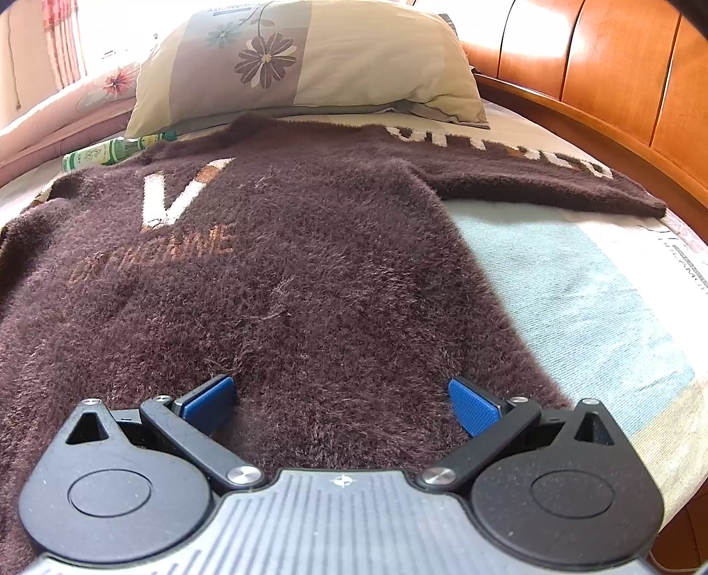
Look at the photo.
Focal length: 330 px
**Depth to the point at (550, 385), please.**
12.3 cm

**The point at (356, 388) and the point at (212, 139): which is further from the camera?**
the point at (212, 139)

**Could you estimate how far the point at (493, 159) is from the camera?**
32.4 cm

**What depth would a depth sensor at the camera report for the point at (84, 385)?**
13.2 cm

